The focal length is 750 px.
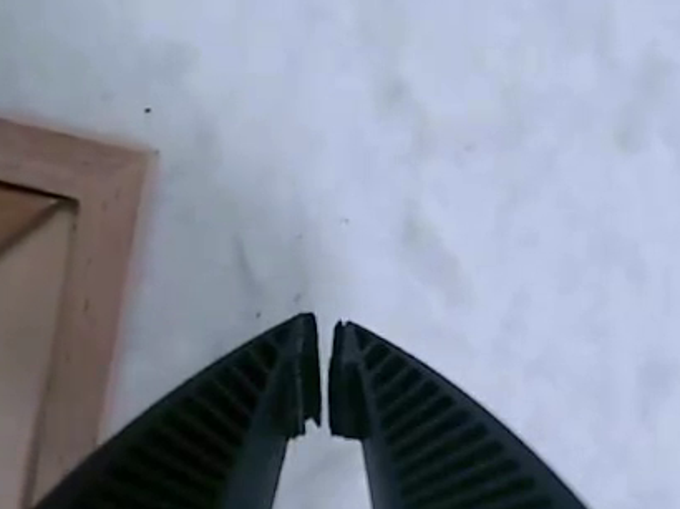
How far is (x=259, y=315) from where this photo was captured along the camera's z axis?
13.6cm

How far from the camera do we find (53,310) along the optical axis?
0.428 feet

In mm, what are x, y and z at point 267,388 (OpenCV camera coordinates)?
(-10, 19, 109)

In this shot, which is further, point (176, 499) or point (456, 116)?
point (456, 116)

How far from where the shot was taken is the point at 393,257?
13.3 cm

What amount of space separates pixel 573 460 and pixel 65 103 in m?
0.111

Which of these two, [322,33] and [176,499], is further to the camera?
[322,33]

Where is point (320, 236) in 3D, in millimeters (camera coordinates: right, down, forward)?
(-3, -3, 132)

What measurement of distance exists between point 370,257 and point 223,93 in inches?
1.50

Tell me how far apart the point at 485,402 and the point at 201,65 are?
7.8cm

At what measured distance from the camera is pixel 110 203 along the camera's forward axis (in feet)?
0.402

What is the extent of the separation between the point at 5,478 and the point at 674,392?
0.122 metres

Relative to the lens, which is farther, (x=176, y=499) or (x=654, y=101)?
(x=654, y=101)

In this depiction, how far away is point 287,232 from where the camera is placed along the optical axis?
0.433ft

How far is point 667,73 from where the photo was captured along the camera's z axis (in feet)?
0.406

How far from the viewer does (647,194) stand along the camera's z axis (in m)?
0.129

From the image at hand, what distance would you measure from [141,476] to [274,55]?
70 millimetres

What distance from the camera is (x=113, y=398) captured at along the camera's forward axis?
0.451 feet

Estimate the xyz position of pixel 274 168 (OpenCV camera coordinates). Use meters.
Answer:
(-0.011, -0.015, 0.129)

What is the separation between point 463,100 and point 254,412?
6.1 centimetres

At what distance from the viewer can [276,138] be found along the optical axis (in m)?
0.128
